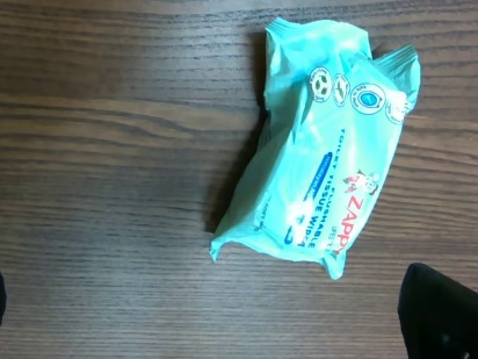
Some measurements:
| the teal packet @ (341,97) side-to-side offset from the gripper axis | Right: 6.2 centimeters |
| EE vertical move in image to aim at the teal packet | Up |
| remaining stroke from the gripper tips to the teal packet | 8.1 centimeters |
